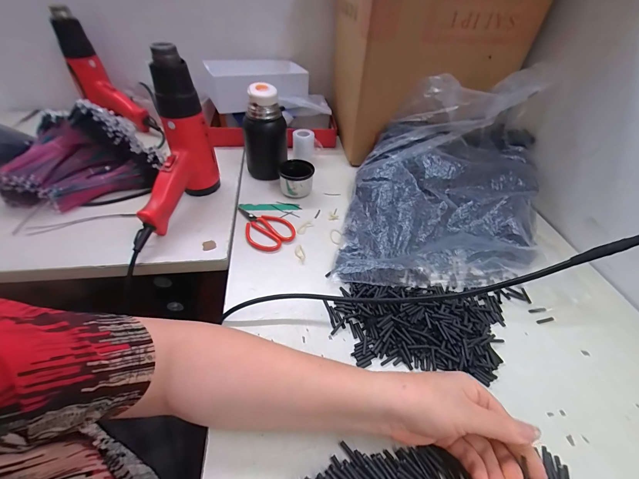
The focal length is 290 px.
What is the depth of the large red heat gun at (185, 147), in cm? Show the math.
Edge pixels: (174, 44), (159, 234)
Real size ≈ 30.4 cm
Size in pixels = sqrt((174 - 159)^2 + (234 - 44)^2) = 191 px
Depth = focal length * real size / size in pixels = 290 * 30.4 / 191 = 46.2 cm
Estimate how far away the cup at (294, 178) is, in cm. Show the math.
Edge pixels: (296, 159), (296, 198)
Real size ≈ 7.8 cm
Size in pixels = 198 - 159 = 39 px
Depth = focal length * real size / size in pixels = 290 * 7.8 / 39 = 58.0 cm
